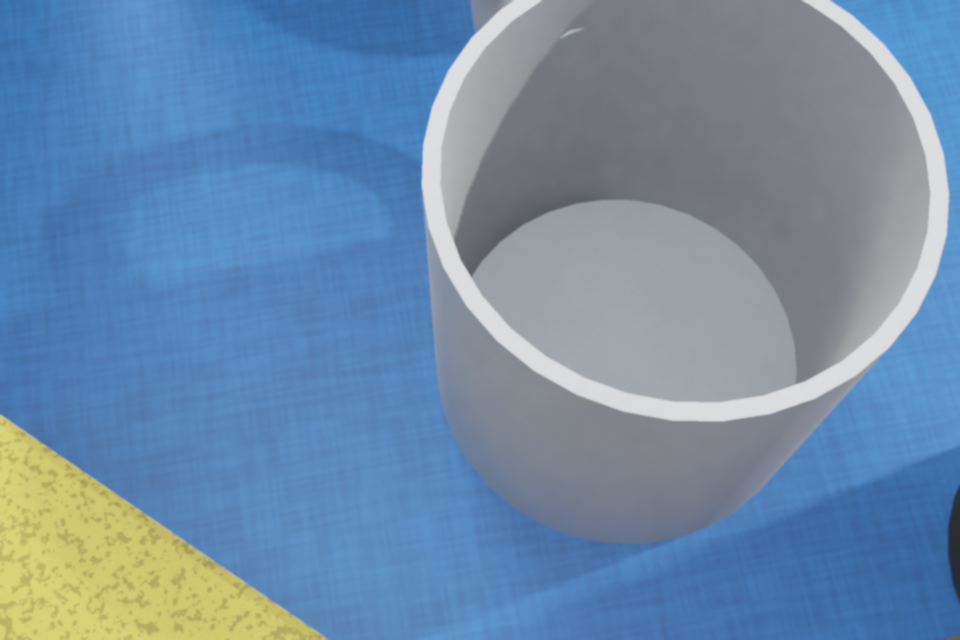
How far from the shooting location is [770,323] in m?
0.297

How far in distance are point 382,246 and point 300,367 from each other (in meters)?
0.037

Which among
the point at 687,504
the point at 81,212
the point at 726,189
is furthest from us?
the point at 81,212

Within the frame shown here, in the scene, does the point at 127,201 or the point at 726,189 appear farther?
the point at 127,201

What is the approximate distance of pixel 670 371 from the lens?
29.2cm

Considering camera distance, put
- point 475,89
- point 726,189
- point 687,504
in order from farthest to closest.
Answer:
point 726,189 > point 687,504 > point 475,89

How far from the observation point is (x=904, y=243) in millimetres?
218

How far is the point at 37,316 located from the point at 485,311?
0.148 metres

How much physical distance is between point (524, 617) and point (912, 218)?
0.121 metres

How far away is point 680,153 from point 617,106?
2.4 cm

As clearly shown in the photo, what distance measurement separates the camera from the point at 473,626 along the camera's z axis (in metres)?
0.275

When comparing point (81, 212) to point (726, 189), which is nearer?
point (726, 189)

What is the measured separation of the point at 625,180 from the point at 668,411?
0.381 feet

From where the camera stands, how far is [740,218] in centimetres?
29.3

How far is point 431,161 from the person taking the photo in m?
0.209

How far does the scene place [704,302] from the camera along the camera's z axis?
0.980 feet

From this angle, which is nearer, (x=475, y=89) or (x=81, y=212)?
(x=475, y=89)

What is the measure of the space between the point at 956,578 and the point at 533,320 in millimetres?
110

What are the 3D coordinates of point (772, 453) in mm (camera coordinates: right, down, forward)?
(53, 24, 227)

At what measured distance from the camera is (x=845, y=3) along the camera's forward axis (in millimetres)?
335

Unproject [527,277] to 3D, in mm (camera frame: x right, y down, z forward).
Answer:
(11, -10, 301)

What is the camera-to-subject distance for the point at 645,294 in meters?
0.299

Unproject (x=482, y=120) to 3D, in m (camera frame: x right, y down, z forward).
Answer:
(0.000, -0.038, 0.239)
